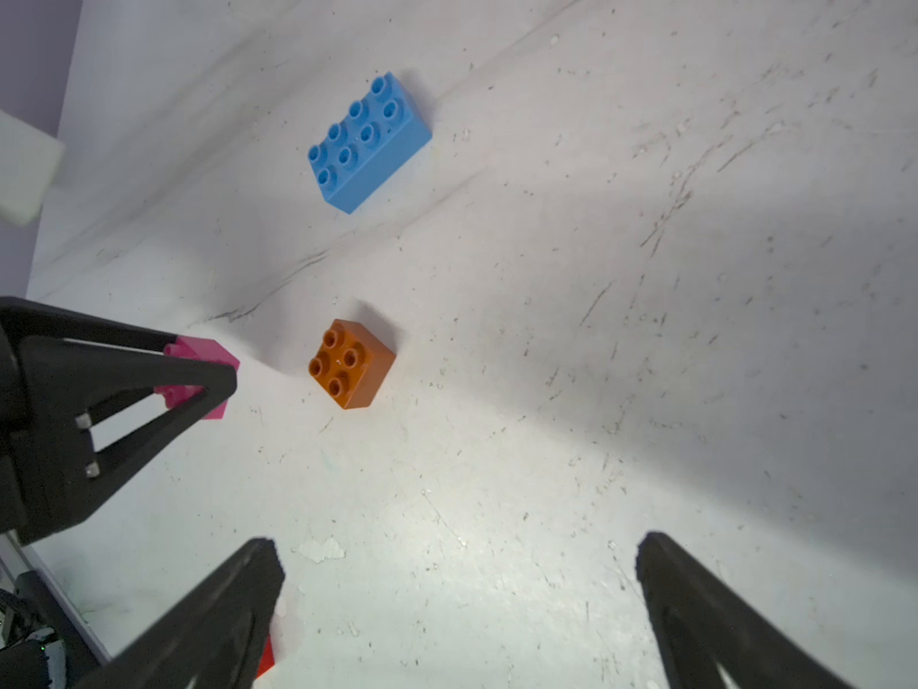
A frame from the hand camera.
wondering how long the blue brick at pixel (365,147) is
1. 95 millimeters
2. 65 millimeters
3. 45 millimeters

2.

